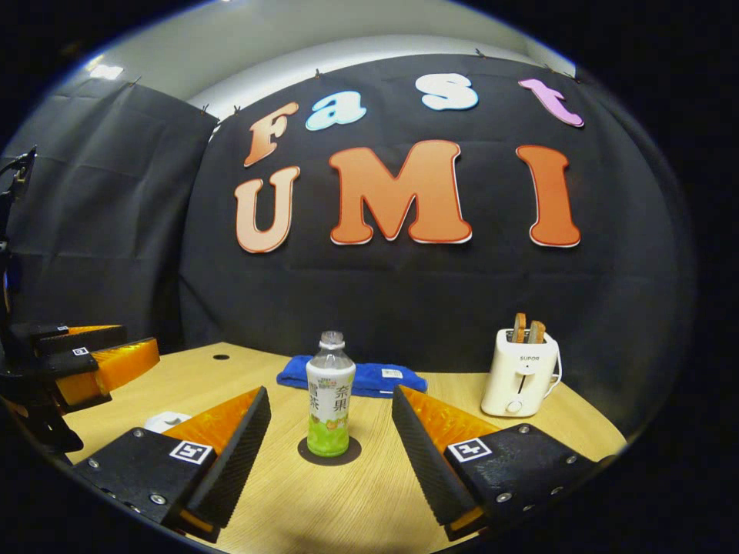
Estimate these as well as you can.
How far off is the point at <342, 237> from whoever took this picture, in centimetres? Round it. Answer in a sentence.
The point at <342, 237> sits 63 centimetres from the camera.
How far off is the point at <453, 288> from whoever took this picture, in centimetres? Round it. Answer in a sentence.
The point at <453, 288> sits 55 centimetres from the camera.
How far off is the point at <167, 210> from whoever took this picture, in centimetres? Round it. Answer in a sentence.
The point at <167, 210> sits 76 centimetres from the camera.
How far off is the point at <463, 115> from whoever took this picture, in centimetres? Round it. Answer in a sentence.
The point at <463, 115> sits 53 centimetres from the camera.
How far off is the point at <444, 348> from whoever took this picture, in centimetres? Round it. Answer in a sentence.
The point at <444, 348> sits 57 centimetres from the camera.
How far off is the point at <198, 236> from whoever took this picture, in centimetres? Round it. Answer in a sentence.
The point at <198, 236> sits 83 centimetres from the camera.
